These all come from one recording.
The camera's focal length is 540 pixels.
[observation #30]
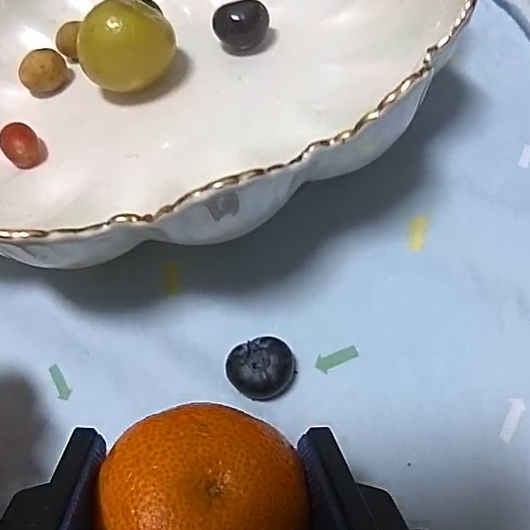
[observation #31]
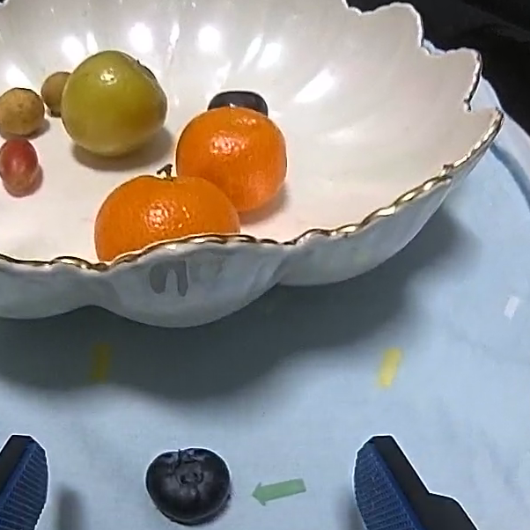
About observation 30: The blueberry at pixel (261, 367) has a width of 22 mm.
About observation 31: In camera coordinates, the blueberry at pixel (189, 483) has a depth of 135 mm.
